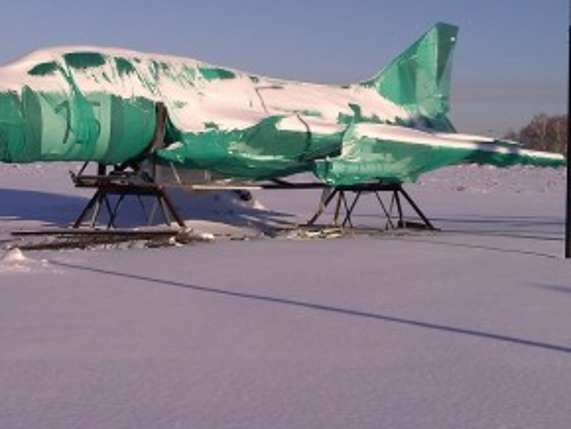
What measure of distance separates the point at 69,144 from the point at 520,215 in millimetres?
19651

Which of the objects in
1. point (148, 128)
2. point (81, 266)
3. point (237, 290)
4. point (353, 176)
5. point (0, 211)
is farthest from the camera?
point (0, 211)

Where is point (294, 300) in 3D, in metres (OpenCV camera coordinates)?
(0.11, 1.09, 12.55)

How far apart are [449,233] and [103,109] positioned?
33.3 feet

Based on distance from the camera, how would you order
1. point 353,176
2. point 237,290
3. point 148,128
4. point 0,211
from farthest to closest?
1. point 0,211
2. point 353,176
3. point 148,128
4. point 237,290

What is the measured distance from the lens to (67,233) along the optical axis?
1961 centimetres

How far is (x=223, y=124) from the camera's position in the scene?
2027 centimetres

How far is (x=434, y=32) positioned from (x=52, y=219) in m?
12.0

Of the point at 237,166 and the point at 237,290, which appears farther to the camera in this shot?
the point at 237,166

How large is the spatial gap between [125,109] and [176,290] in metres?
6.41

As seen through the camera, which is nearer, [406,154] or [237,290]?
[237,290]

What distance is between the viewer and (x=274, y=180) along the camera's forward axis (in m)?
24.8

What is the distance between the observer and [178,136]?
19.6 metres

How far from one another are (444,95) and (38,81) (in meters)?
13.6

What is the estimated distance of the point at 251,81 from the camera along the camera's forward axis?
2210cm

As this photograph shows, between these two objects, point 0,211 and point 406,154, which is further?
point 0,211

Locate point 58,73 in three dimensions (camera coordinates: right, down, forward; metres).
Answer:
(-4.26, -2.63, 17.91)

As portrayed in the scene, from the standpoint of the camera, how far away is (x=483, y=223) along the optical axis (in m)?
28.9

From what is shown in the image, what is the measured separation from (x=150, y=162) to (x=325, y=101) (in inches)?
206

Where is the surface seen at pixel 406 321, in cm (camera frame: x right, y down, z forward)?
(136, 120, 1101)

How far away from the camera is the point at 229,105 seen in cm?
2089

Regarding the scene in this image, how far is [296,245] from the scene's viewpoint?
2103 cm

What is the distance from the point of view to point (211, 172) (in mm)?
21324
